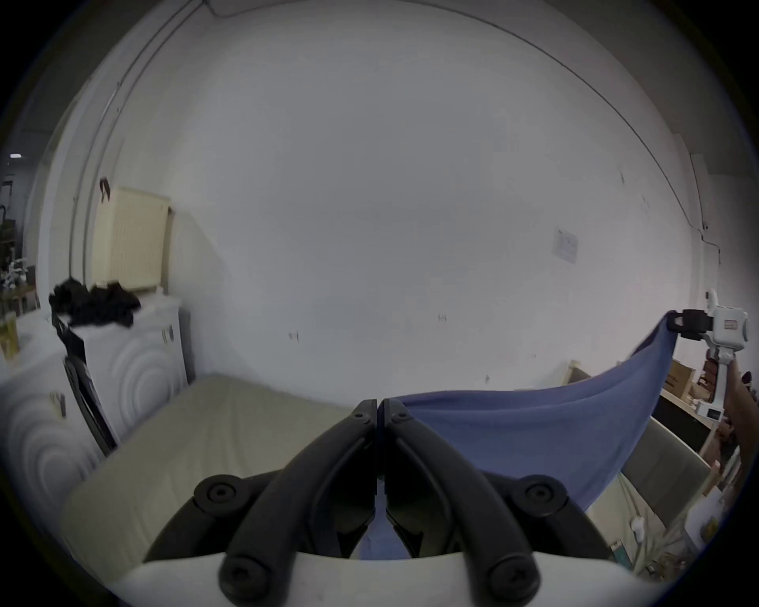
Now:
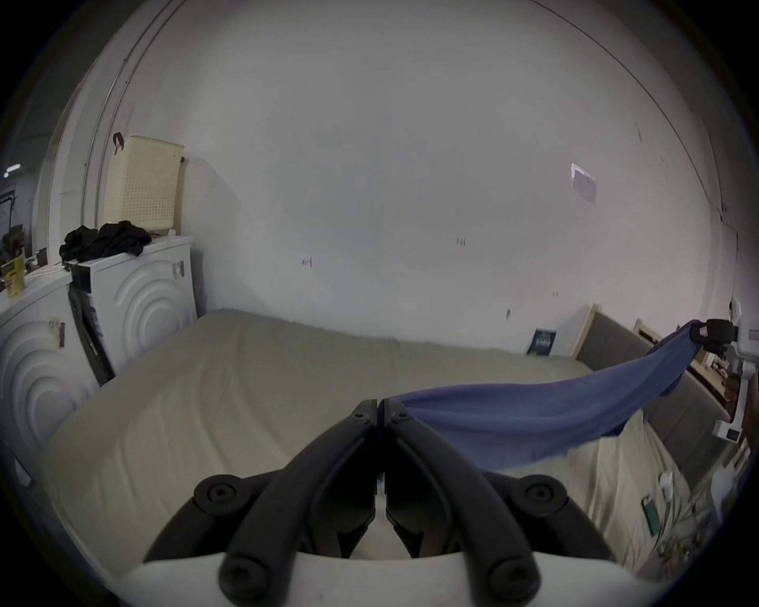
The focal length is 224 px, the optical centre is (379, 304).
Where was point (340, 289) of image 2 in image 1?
[326, 362]
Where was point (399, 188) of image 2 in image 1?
[383, 267]
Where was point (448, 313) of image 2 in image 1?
[429, 383]
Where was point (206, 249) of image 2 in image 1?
[193, 310]
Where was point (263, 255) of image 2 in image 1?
[251, 325]
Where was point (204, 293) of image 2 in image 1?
[193, 351]
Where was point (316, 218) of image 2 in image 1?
[303, 294]
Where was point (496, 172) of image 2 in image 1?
[480, 247]
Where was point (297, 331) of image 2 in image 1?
[286, 403]
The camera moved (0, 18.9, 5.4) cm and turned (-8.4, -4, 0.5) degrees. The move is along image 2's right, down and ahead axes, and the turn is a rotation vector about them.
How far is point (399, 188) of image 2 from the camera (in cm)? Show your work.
Same point in image 1: (383, 267)
Lens distortion: too large to triangulate
Depth ≈ 83.7 cm
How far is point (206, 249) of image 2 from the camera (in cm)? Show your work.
Same point in image 1: (193, 310)
Lens distortion: too large to triangulate
Depth ≈ 93.9 cm
